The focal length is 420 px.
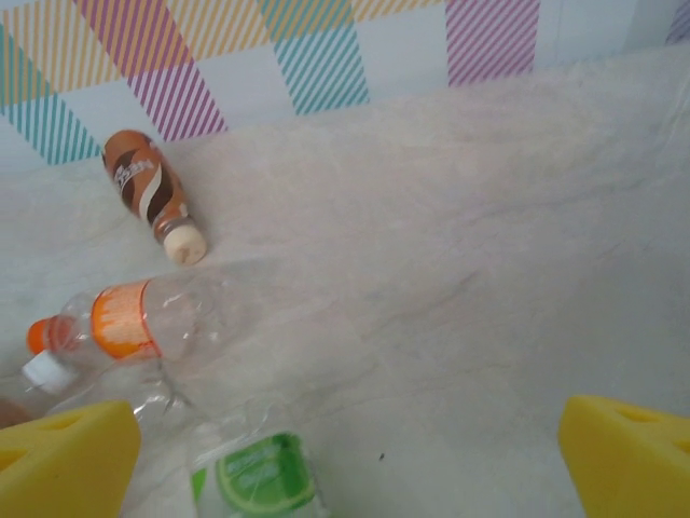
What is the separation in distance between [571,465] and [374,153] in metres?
0.349

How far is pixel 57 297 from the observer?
38.6cm

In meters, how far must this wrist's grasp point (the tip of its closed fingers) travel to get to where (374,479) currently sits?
0.167

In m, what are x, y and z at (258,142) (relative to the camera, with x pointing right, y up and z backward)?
(-0.090, 0.129, -0.464)

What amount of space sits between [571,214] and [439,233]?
9.7 cm

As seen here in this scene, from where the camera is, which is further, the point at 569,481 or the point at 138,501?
the point at 138,501

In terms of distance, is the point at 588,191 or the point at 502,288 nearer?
the point at 502,288

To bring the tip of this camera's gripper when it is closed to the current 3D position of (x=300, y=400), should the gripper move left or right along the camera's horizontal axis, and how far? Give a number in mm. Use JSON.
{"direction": "left", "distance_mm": 27}

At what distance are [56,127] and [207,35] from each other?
241mm

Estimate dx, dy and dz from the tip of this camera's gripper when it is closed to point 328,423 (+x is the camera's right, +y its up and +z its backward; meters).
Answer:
(-0.009, -0.065, -0.167)

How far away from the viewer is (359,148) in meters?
0.417

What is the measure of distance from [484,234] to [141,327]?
0.250 m

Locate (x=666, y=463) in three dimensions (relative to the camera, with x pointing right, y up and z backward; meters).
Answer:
(0.049, -0.031, -0.064)

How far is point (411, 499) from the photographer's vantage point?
225mm

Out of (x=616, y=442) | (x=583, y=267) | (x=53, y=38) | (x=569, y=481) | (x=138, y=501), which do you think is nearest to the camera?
(x=616, y=442)

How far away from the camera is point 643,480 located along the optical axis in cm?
6.9

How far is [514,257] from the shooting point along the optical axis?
301mm

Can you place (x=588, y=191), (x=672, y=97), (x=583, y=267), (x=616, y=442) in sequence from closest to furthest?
(x=616, y=442), (x=583, y=267), (x=588, y=191), (x=672, y=97)

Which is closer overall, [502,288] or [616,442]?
[616,442]

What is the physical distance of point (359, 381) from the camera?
0.891 feet

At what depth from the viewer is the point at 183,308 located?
0.275 m

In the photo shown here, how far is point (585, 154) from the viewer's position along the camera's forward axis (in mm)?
344

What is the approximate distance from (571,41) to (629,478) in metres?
0.470

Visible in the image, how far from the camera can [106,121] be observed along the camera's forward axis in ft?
1.660

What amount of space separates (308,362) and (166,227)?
17.4 centimetres

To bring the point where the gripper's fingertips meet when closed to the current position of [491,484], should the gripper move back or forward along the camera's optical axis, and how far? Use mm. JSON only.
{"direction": "forward", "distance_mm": 128}

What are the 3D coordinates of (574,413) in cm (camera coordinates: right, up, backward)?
(4.9, -3.2, -8.8)
